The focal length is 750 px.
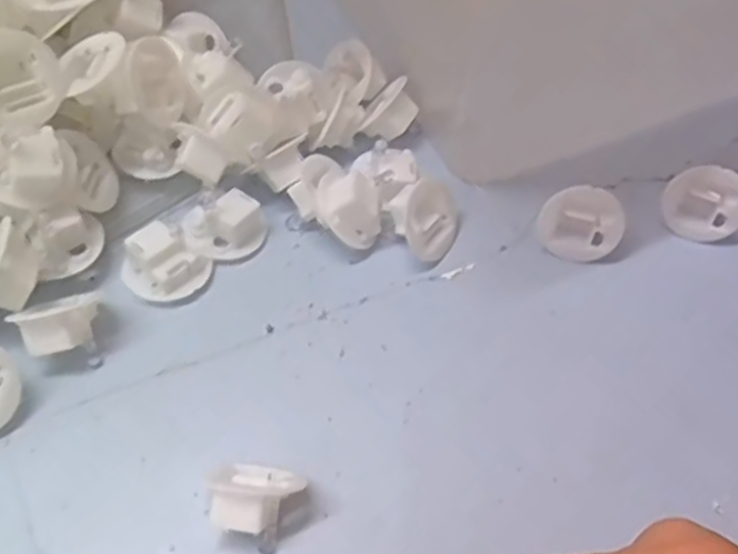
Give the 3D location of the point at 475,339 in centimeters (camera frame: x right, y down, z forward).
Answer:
(4.1, 2.4, 28.4)

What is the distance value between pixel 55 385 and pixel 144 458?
42mm

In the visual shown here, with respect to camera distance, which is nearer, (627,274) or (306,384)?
(306,384)

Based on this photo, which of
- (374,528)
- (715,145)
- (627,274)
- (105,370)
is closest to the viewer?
(374,528)

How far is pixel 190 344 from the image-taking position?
0.271 metres

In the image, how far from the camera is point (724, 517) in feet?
0.812

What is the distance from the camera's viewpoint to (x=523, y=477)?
254mm

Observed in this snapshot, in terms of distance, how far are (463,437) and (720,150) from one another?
0.629 ft

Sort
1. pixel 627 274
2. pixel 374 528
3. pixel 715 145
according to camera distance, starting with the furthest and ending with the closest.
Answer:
pixel 715 145 → pixel 627 274 → pixel 374 528

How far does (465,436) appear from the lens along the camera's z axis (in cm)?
26.0

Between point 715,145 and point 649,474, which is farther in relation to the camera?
point 715,145

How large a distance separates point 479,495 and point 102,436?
0.128m

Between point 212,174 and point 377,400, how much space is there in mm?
108

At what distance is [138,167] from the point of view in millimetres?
304

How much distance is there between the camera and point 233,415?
0.851 feet

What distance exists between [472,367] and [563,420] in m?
0.037

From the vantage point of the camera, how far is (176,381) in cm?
26.4

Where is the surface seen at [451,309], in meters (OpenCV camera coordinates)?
(0.032, 0.013, 0.290)

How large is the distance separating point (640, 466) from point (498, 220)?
0.381 ft

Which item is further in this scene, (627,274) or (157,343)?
(627,274)

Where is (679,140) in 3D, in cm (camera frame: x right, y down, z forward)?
(14.3, -6.3, 34.2)

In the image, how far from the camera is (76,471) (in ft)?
0.802

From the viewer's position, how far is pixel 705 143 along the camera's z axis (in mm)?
343
